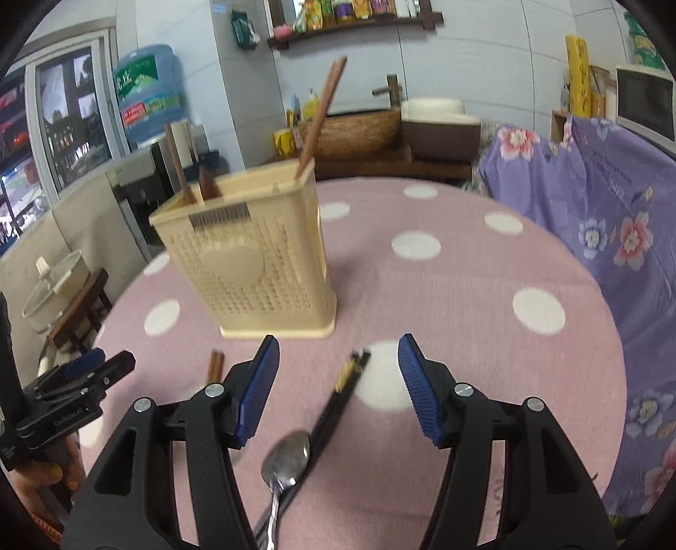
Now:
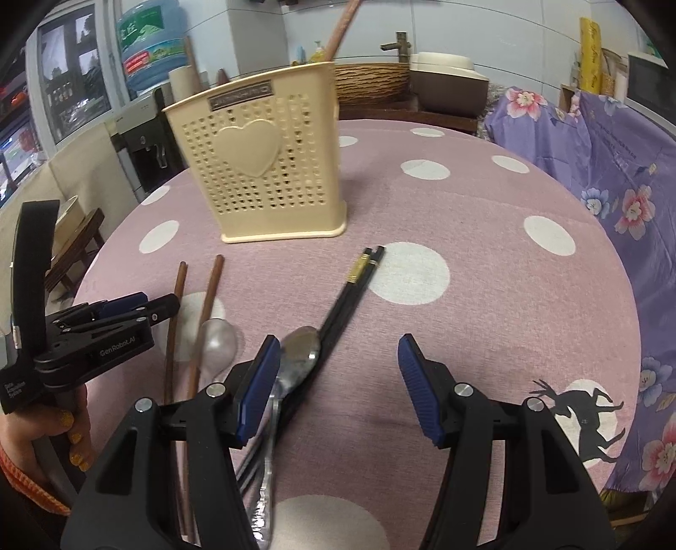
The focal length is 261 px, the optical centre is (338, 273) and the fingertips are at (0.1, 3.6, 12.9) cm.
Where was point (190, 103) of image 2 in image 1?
[175, 221]
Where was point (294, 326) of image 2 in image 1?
[289, 427]
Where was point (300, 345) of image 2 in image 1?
[296, 443]
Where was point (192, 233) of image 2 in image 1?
[193, 319]
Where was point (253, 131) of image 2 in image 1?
[237, 253]
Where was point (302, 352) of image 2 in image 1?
[297, 448]
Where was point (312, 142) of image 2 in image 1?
[292, 258]
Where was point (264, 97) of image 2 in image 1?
[243, 219]
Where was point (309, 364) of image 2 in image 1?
[302, 463]
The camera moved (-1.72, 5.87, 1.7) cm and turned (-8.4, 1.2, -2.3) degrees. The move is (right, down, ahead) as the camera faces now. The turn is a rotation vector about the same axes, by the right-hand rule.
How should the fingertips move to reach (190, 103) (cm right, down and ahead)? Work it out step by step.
In image 1: (175, 221)
Lens distortion: too large to triangulate
Depth by eye: about 14.5 cm
Right of the camera: about -11.5 cm
Down from the camera: about -13.2 cm
From the fingertips = (right, down, depth) - fingertips = (-11.5, -13.2, 14.5) - (0.1, 3.6, 12.9) = (-11.6, -16.8, 1.6) cm
If I closed now, would that point be between the fingertips? no
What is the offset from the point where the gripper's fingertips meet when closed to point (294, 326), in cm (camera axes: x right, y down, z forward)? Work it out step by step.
In image 1: (289, 427)
Lens distortion: too large to triangulate
Depth by eye: about 17.9 cm
Right of the camera = (x - centre x) * depth / focal length = (294 - 338) * 17.9 / 261 = -3.0 cm
Down from the camera = (y - centre y) * depth / focal length = (326 - 273) * 17.9 / 261 = 3.6 cm
From the fingertips = (right, down, depth) - fingertips = (-3.0, 3.6, 17.9) - (0.1, 3.6, 12.9) = (-3.1, 0.0, 5.0) cm
If I closed now, would that point be between the fingertips? no
